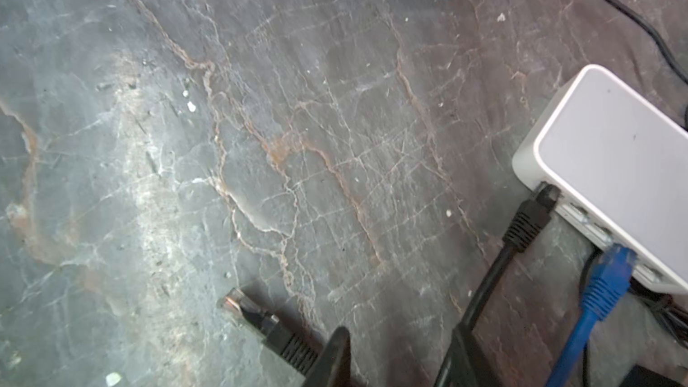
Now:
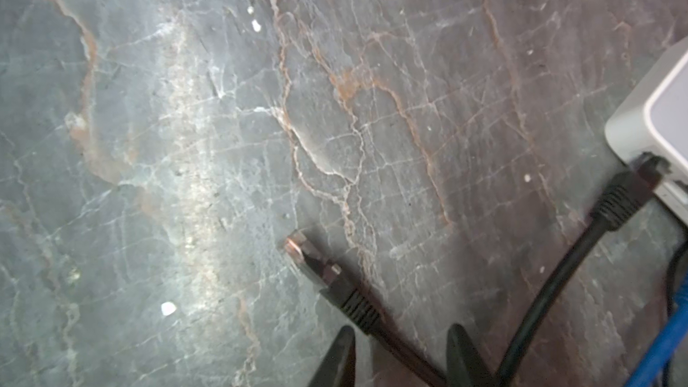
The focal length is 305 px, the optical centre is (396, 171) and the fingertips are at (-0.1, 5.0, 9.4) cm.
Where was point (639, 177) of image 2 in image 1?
[538, 204]
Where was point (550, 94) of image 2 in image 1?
[462, 138]
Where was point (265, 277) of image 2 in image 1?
[209, 335]
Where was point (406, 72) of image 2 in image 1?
[332, 133]
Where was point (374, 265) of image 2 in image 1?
[314, 310]
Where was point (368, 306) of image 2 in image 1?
[306, 350]
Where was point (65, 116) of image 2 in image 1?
[6, 207]
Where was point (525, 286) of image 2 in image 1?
[455, 310]
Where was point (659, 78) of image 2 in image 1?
[545, 119]
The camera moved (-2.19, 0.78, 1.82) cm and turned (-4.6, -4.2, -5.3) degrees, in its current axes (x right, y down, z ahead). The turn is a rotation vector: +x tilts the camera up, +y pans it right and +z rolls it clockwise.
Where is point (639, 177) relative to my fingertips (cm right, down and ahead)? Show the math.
Match in image 1: (538, 204)
Lens distortion: small
Corrected for the turn = (538, 204) rotated by (4.6, 4.2, 5.3) degrees = (562, 195)
Disparity in x = 562 - 639 = -77 px
Pixels from centre = 562 - 396 = 166 px
Depth = (focal length * move right - pixels from centre * move ahead) / disparity = (305 * (-2.19) - 166 * 1.82) / (-77) = (-667.95 - 302.12) / (-77) = -970.07 / (-77) = 12.6 cm
Right of the camera = (x - centre x) * depth / focal length = (639 - 396) * 12.6 / 305 = 10.0 cm
Down from the camera = (y - centre y) * depth / focal length = (177 - 171) * 12.6 / 305 = 0.2 cm
From the fingertips = (right, down, depth) - fingertips = (10.0, 0.2, 12.6) - (-0.1, 5.0, 9.4) = (10.1, -4.8, 3.2) cm
Between the fingers? no
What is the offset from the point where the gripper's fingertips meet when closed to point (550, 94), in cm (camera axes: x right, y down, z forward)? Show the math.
Match in image 1: (462, 138)
Lens distortion: small
Corrected for the turn = (462, 138) rotated by (4.6, 4.2, 5.3) degrees = (491, 120)
Disparity in x = 491 - 550 = -59 px
Pixels from centre = 491 - 396 = 95 px
Depth = (focal length * move right - pixels from centre * move ahead) / disparity = (305 * (-2.19) - 95 * 1.82) / (-59) = (-667.95 - 172.9) / (-59) = -840.85 / (-59) = 14.3 cm
Right of the camera: about 7.3 cm
Down from the camera: about -3.4 cm
From the fingertips = (right, down, depth) - fingertips = (7.3, -3.4, 14.3) - (-0.1, 5.0, 9.4) = (7.4, -8.4, 4.9) cm
Between the fingers? no
